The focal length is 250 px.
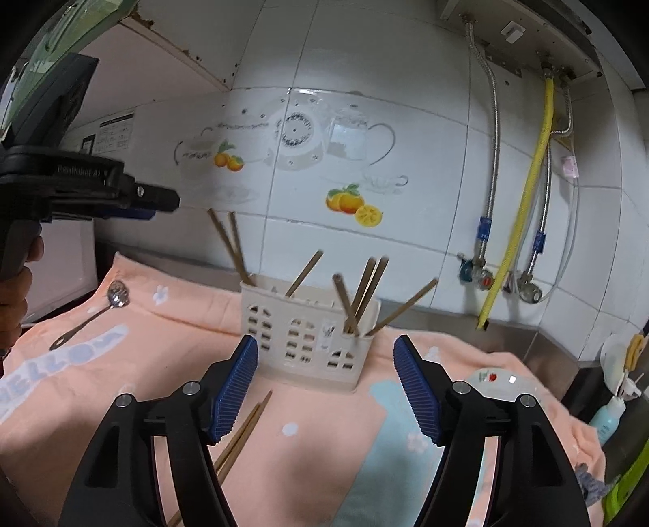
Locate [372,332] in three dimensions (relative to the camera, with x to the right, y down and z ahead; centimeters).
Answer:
(6.5, 7.6, 32.5)

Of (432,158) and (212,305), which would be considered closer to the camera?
(432,158)

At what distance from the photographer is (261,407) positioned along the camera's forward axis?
29.8cm

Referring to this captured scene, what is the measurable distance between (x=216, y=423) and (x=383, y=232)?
401mm

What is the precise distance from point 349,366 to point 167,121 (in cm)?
60.0

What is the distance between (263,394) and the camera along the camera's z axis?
12.77 inches

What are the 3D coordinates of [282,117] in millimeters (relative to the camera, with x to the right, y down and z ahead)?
(-72, -282, 376)

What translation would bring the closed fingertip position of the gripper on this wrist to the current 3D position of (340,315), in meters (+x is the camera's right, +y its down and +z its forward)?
(0.021, 0.014, 0.185)

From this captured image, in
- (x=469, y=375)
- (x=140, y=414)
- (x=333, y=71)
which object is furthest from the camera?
(x=469, y=375)

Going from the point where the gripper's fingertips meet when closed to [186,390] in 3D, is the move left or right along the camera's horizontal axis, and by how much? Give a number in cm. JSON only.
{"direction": "left", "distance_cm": 4.9}

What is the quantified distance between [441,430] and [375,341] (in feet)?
1.276

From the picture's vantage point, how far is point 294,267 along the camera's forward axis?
0.454 m

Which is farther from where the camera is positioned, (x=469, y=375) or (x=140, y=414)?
(x=469, y=375)

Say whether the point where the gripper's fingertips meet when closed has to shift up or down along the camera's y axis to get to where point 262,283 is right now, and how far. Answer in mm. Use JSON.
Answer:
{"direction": "up", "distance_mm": 24}

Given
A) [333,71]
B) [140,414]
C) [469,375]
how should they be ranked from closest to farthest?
[140,414] → [333,71] → [469,375]

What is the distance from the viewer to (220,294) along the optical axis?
43.9 centimetres

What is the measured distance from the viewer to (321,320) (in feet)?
1.048

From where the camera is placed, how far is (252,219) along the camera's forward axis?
1.428 feet

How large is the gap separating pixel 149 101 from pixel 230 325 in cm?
55.8

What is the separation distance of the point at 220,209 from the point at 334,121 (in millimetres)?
265

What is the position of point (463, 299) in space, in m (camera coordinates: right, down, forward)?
(0.277, 0.046, 0.438)

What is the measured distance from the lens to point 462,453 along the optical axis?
0.047m

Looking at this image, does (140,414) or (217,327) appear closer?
(140,414)

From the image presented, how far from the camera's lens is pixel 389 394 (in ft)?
1.200

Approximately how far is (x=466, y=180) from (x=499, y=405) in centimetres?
42.8

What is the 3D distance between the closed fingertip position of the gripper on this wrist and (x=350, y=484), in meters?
0.210

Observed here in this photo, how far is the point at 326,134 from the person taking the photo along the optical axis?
0.380m
